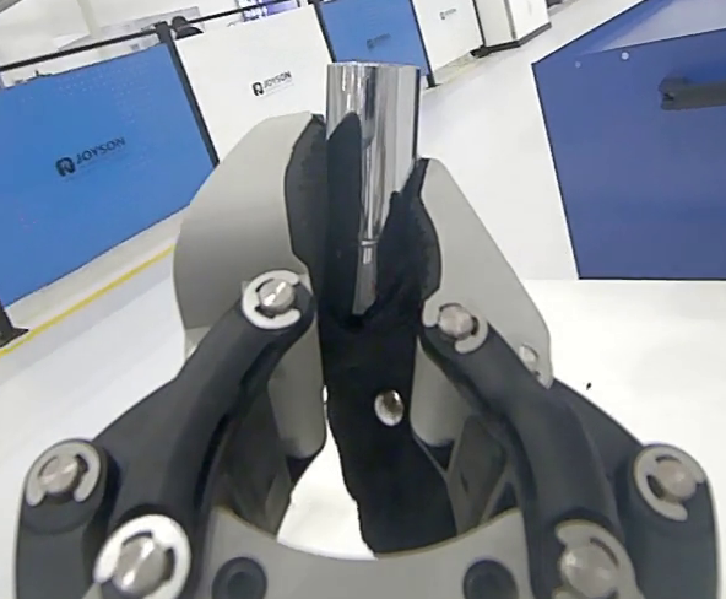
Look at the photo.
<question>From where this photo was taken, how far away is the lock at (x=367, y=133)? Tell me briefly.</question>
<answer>Somewhere near 12.0 cm.</answer>
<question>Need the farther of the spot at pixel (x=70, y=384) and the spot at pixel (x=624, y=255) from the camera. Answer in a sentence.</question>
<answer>The spot at pixel (x=70, y=384) is further.</answer>
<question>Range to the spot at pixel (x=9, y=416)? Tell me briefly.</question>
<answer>215.2 cm, roughly.</answer>
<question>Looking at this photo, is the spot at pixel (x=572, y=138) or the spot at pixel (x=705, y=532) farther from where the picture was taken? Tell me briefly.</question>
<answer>Farther: the spot at pixel (x=572, y=138)</answer>
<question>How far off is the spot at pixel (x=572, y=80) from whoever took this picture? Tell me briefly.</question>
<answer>Roughly 58.4 cm.</answer>
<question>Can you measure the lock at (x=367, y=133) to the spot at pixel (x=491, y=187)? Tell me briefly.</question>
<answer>approx 268.8 cm</answer>
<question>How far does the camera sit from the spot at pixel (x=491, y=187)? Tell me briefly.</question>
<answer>Maybe 269.6 cm.</answer>
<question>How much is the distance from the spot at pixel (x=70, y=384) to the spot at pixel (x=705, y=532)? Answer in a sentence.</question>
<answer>It comes to 244.0 cm.</answer>
